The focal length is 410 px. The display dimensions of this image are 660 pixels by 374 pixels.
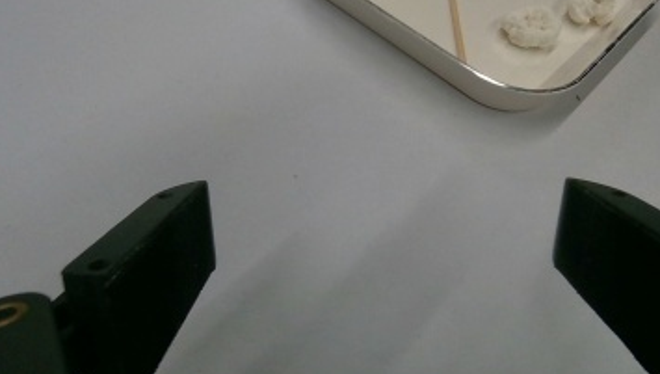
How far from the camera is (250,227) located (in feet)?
0.44

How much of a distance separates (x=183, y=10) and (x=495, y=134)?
15.3 centimetres

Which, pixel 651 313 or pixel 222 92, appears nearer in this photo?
pixel 651 313

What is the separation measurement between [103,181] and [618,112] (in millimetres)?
207

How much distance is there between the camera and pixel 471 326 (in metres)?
0.12

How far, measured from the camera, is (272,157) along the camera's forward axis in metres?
0.15

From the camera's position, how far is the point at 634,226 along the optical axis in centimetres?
7.0

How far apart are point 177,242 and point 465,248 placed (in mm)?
93

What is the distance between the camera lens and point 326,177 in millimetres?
146

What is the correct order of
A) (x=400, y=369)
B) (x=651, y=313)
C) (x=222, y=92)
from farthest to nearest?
1. (x=222, y=92)
2. (x=400, y=369)
3. (x=651, y=313)

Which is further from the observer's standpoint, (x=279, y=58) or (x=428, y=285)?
(x=279, y=58)

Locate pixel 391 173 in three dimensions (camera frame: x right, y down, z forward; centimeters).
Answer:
(2.3, -0.5, 14.8)

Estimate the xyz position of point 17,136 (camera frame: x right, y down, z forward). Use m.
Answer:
(-0.115, -0.019, 0.150)

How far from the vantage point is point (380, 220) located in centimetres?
13.9

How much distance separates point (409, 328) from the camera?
0.397 feet

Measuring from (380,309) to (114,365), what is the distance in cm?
7.8

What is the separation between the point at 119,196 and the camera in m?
0.14
